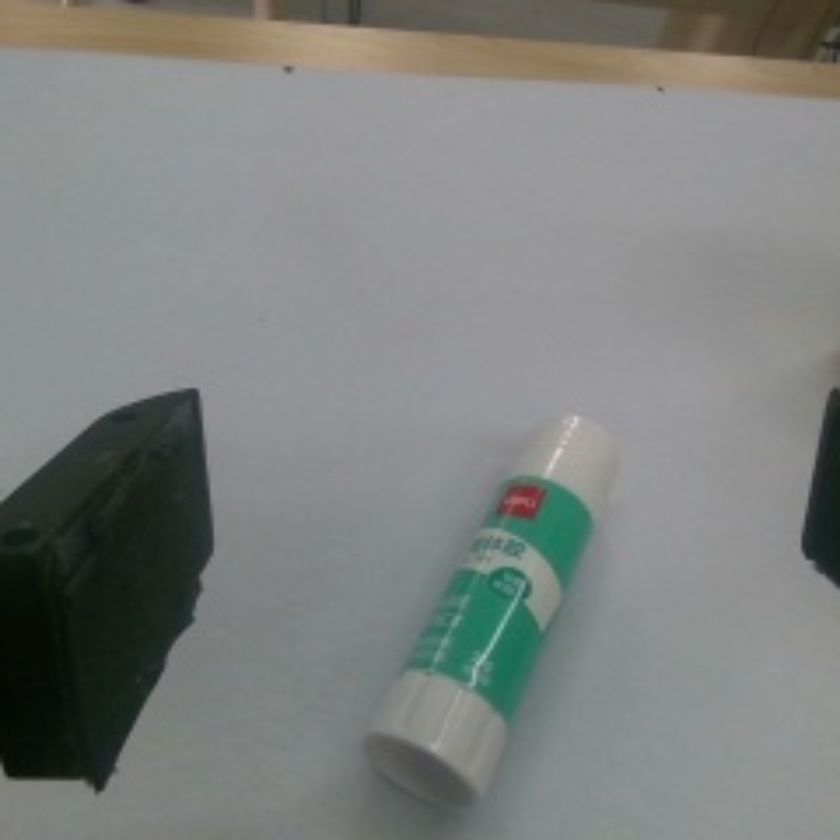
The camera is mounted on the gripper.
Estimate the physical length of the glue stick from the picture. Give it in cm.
9.7 cm

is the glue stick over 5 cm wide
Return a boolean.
false

